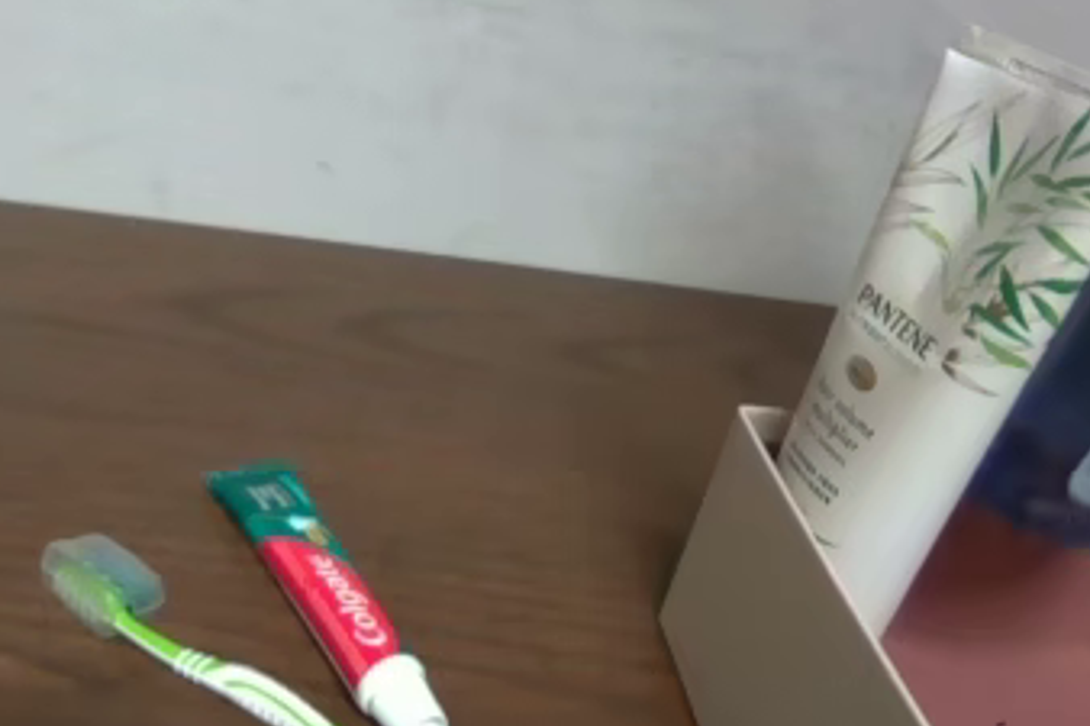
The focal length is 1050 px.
- With x increasing rightward in the image, would sorting the list [the tube seen at [1036, 143], the toothpaste seen at [262, 495]] by descending x leave it unchanged?
= yes
- Would it be correct to say the toothpaste seen at [262, 495] sits farther from the lens than the tube seen at [1036, 143]?
= yes
- Would the toothpaste seen at [262, 495] lead if the toothpaste seen at [262, 495] and the tube seen at [1036, 143] got reeled in toward the camera together?
= no
- If the robot kept only the left half of the image, would the toothbrush seen at [104, 582] still be visible?
= yes
- To give the toothbrush seen at [104, 582] more sideways clearance from the tube seen at [1036, 143], which way should the toothbrush seen at [104, 582] be slid in the image, left or right?
= left
- Suppose the gripper picks items starting from the bottom of the frame and working up. Which of the tube seen at [1036, 143] or the toothpaste seen at [262, 495] does it pick second?
= the tube
